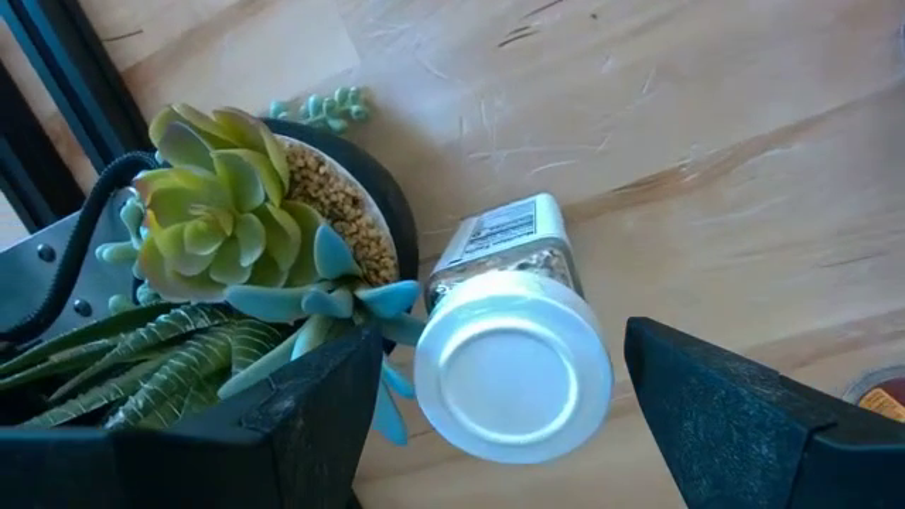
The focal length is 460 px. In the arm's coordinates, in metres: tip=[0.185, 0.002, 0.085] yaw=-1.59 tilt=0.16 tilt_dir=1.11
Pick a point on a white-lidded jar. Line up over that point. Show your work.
White-lidded jar: pixel (512, 359)
Going straight down, the gripper lands at: (498, 338)
Error right in the image: about 0.004 m
Error up in the image: about 0.000 m
Image right, in the arm's axes = (cos(yaw), sin(yaw)) = (cos(-1.59), sin(-1.59)) = (-0.019, -1.000)
Image up, in the arm's axes = (-sin(yaw), cos(yaw)) = (1.000, -0.019)
Move = error right * image right + error up * image up = 0.004 * (-0.019, -1.000) + 0.000 * (1.000, -0.019) = (0.000, -0.004) m
Target = tip + move = (0.185, 0.002) + (0.000, -0.004) = (0.185, -0.002) m
Length of the move = sqrt(0.000^2 + (-0.004)^2) = 0.004 m
Lined up before moving (within 0.02 m)? 0.004 < 0.02, so yes
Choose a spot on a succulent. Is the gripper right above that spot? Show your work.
Succulent: pixel (232, 191)
Going straight down, the gripper lands at: (498, 338)
Error right in the image: about -0.077 m
Error up in the image: about 0.032 m
Image right, in the arm's axes = (cos(yaw), sin(yaw)) = (cos(-1.59), sin(-1.59)) = (-0.019, -1.000)
Image up, in the arm's axes = (-sin(yaw), cos(yaw)) = (1.000, -0.019)
Move = error right * image right + error up * image up = -0.077 * (-0.019, -1.000) + 0.032 * (1.000, -0.019) = (0.033, 0.076) m
Target = tip + move = (0.185, 0.002) + (0.033, 0.076) = (0.218, 0.078) m
Length of the move = sqrt(0.033^2 + 0.076^2) = 0.083 m
Lined up (within 0.02 m)? 0.083 >= 0.02, so no
